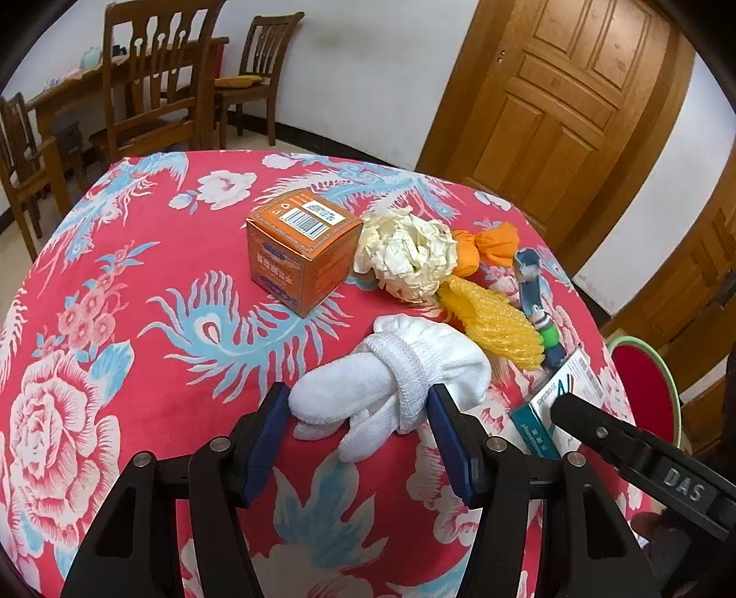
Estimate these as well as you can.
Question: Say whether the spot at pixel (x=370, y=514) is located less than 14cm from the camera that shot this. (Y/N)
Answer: Y

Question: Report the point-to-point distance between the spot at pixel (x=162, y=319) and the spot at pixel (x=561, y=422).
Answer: Close to 22.8cm.

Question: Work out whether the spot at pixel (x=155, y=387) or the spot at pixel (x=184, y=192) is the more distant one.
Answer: I think the spot at pixel (x=184, y=192).

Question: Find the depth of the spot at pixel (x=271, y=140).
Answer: Depth: 147.8cm.

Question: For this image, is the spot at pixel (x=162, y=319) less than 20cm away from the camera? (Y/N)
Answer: Y

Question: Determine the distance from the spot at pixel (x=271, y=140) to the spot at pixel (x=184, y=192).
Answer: About 165.7cm, straight-line.

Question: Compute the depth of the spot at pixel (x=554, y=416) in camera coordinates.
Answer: The camera is 12.3cm from the spot at pixel (x=554, y=416).

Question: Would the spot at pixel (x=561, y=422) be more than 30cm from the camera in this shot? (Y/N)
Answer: N

